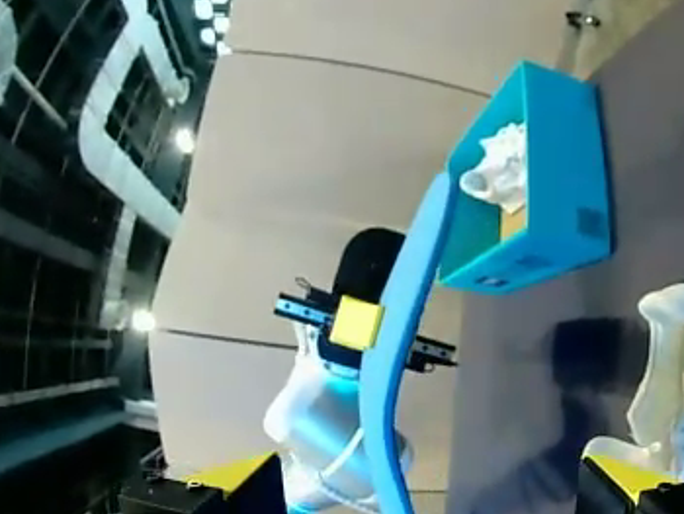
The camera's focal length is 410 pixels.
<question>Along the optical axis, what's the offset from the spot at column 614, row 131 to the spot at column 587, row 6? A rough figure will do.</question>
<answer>1.3m</answer>
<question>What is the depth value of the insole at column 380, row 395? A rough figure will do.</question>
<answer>0.2m</answer>
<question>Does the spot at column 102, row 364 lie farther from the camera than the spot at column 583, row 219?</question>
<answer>yes</answer>
